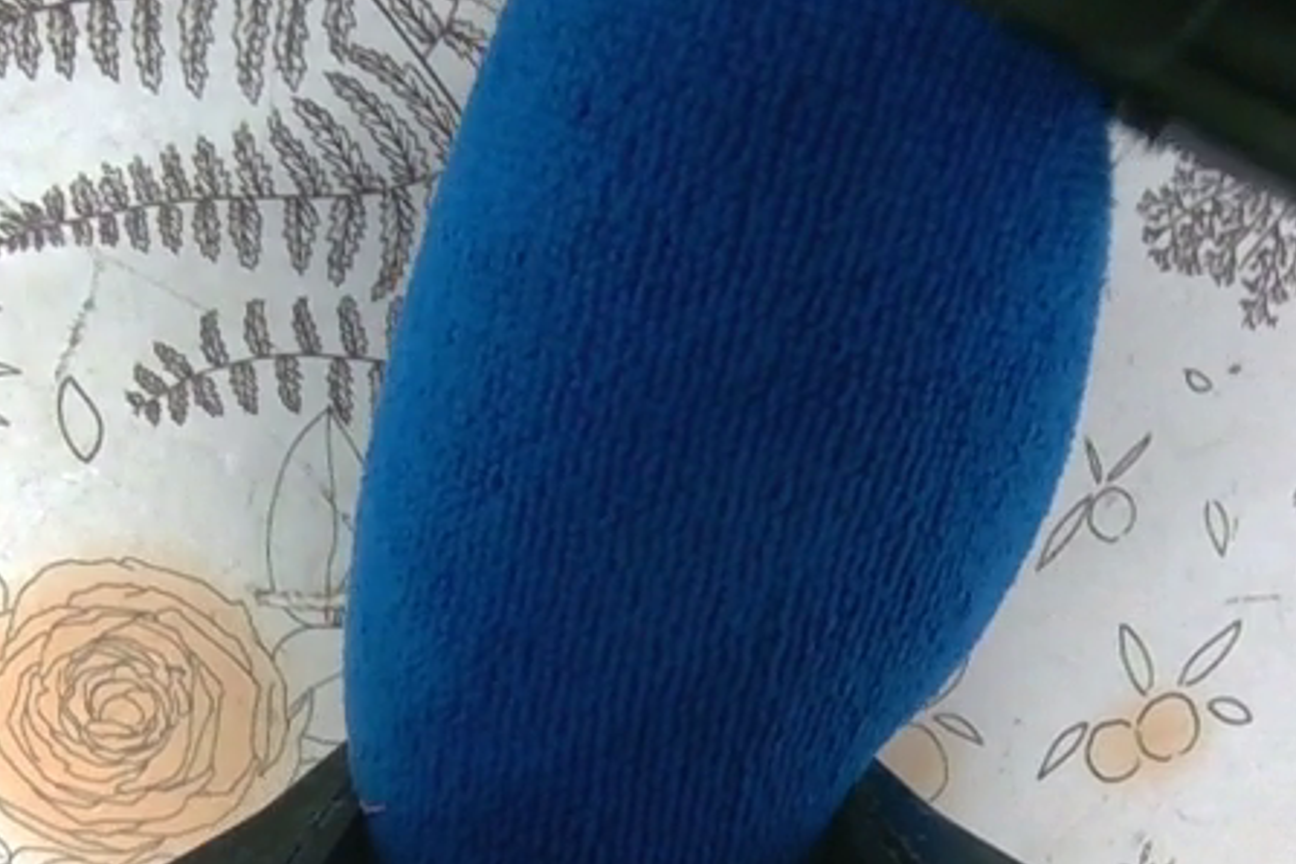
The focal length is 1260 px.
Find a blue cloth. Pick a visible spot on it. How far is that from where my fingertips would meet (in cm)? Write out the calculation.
Where the fingertips would meet: at (604, 730), depth ≈ 14.9 cm
Blue cloth: at (749, 329), depth ≈ 9.1 cm
Ahead = object depth - fingertip depth = 9.1 - 14.9 = -5.8 cm
Right of the fingertips ≈ 1.1 cm
Down from the fingertips ≈ -3.6 cm
Total distance = √(ahead² + right² + down²) = √((-5.8)² + 1.1² + (-3.6)²) = 6.9 cm
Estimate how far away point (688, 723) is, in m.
0.100
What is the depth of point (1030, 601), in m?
0.162
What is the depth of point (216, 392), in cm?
14.2
